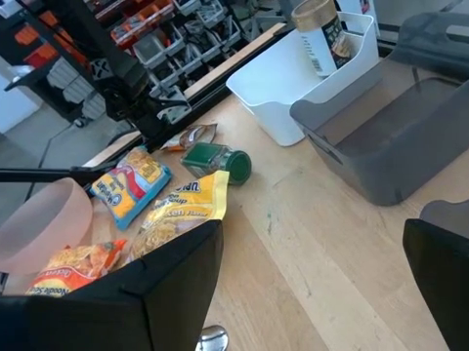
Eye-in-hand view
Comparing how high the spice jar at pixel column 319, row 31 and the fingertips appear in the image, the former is higher.
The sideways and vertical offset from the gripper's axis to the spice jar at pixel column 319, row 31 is 4.0cm right and 9.3cm up.
